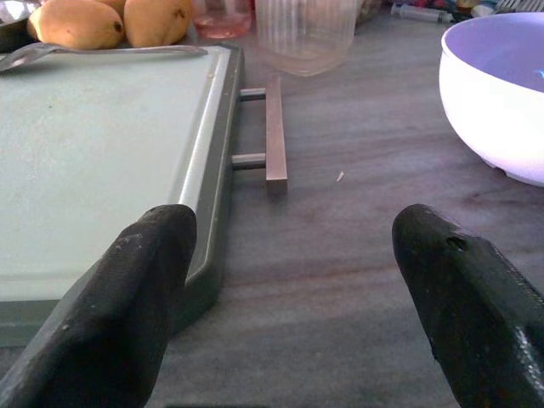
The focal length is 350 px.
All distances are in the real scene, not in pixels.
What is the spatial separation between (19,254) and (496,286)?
15.0 cm

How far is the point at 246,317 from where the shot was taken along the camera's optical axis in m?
0.126

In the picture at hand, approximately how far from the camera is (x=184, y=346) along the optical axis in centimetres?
11.8

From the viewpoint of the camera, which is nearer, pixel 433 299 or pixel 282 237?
pixel 433 299

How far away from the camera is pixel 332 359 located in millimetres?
113

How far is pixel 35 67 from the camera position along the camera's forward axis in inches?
11.25

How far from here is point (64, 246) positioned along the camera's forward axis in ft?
0.428

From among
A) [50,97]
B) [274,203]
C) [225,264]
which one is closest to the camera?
[225,264]

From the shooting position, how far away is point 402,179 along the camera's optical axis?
18.2 cm

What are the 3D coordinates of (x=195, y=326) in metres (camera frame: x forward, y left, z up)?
(0.124, 0.028, -0.046)

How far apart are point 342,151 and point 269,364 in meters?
0.131

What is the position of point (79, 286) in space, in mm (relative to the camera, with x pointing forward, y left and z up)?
(62, 35, -16)

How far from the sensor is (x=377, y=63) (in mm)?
311

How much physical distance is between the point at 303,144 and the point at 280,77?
0.112 meters

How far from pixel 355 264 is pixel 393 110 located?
14.3 centimetres

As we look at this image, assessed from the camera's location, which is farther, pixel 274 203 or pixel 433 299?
pixel 274 203

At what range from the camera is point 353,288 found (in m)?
0.133
